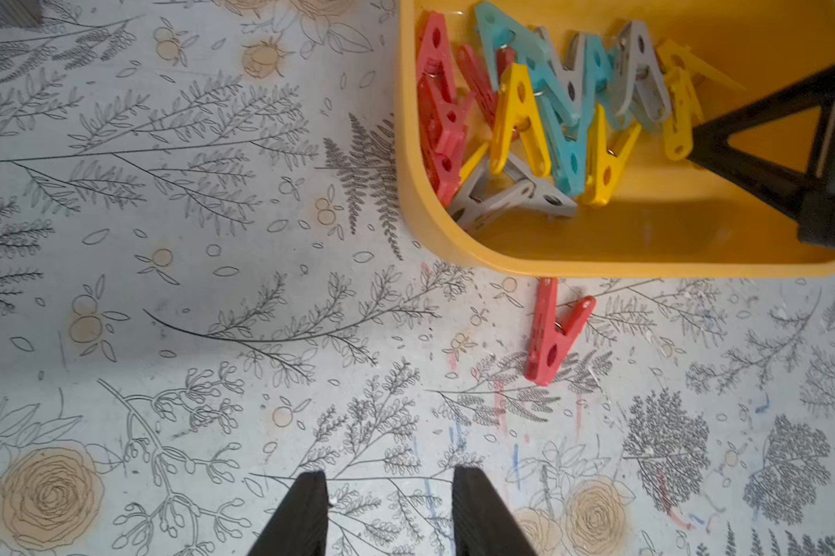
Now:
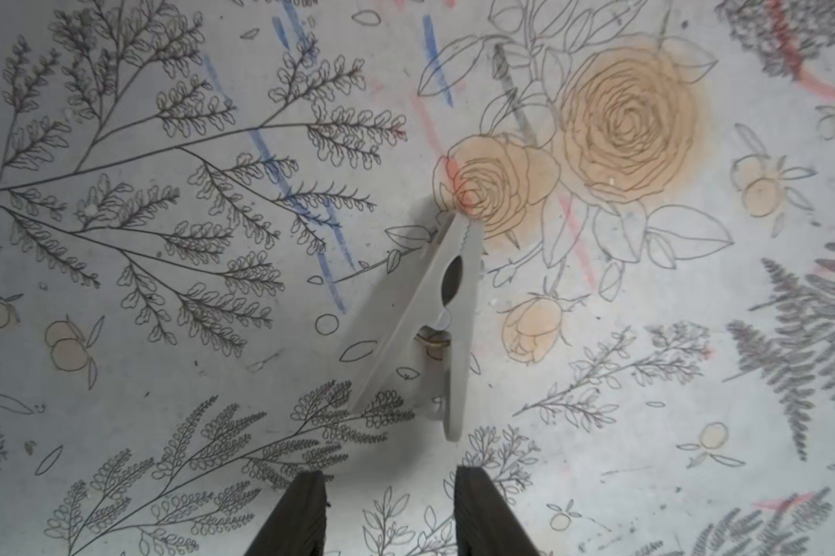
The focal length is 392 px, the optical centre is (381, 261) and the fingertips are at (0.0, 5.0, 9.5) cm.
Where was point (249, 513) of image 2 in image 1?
out of view
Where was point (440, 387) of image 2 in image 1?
out of view
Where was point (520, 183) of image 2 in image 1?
[543, 537]
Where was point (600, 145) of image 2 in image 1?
[582, 526]
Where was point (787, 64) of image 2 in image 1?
[664, 506]
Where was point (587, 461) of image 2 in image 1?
out of view
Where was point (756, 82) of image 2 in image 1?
[651, 511]
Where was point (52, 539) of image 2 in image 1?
out of view
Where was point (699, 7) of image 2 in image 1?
[630, 470]
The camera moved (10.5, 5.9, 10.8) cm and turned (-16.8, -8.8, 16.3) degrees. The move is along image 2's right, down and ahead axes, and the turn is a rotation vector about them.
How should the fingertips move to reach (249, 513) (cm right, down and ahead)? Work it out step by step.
Same point in image 1: out of view, so can't triangulate
Depth by eye ≈ 11.2 cm
Right of the camera ≈ -3.8 cm
Down from the camera ≈ 6.8 cm
Offset = (right, down, depth) − fingertips = (-3.8, 6.8, 11.2) − (0.0, 5.0, 9.5) = (-3.8, 1.8, 1.7) cm
Would the fingertips close on that exact spot? no
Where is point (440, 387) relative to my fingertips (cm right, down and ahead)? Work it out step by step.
Same point in image 1: out of view, so can't triangulate
Depth by eye ≈ 10.9 cm
Right of the camera ≈ 1.6 cm
Down from the camera ≈ 3.3 cm
Offset = (right, down, depth) − fingertips = (1.6, 3.3, 10.9) − (0.0, 5.0, 9.5) = (1.6, -1.7, 1.4) cm
Would the fingertips close on that exact spot? no
